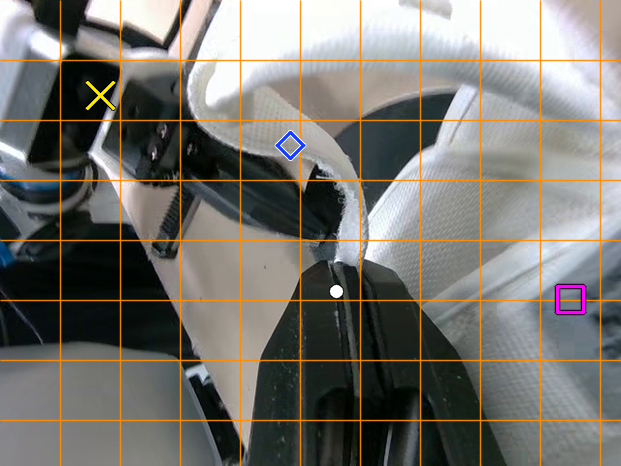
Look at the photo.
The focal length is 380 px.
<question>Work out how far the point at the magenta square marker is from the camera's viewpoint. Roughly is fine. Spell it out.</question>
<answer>Seven centimetres.</answer>
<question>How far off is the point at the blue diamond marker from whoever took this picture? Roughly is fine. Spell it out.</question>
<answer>Eight centimetres.</answer>
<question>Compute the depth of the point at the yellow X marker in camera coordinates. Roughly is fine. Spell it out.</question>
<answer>Fourteen centimetres.</answer>
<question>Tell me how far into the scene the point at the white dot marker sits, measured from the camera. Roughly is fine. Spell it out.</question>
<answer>Seven centimetres.</answer>
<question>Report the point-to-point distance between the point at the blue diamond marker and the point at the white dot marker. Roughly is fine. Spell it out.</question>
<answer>Three centimetres.</answer>
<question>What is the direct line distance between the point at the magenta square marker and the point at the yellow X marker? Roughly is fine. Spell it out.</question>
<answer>Sixteen centimetres.</answer>
